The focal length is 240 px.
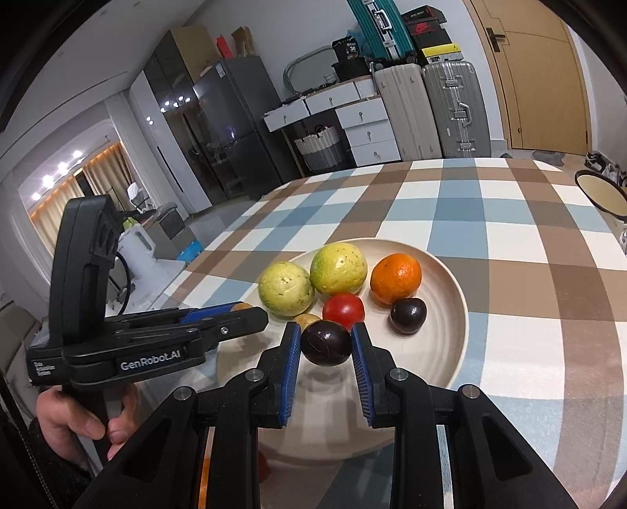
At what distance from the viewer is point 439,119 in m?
1.22

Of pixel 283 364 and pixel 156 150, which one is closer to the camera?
pixel 283 364

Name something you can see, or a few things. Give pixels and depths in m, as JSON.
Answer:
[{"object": "plate", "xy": [442, 344], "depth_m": 0.150}, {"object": "dark round fruit", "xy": [326, 343], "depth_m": 0.120}]

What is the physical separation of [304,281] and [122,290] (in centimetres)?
126.8

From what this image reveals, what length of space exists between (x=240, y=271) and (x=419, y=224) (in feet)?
0.88

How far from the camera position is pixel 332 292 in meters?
0.20

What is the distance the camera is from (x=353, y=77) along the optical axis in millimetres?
1383

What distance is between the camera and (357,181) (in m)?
0.47

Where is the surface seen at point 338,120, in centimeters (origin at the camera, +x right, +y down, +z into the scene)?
(11.4, -127.1, 174.5)

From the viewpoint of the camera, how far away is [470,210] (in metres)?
0.26

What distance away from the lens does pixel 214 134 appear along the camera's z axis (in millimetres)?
2481

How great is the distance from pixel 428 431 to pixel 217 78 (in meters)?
3.05

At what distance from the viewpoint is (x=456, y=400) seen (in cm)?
6.7

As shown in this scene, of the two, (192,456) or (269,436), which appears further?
(269,436)

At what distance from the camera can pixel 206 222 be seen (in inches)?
112.49

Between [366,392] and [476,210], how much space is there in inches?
11.12

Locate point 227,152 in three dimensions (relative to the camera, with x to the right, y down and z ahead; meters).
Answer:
(-1.207, -1.474, 2.549)

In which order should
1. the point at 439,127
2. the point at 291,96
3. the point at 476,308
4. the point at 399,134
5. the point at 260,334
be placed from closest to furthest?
the point at 476,308, the point at 260,334, the point at 439,127, the point at 399,134, the point at 291,96
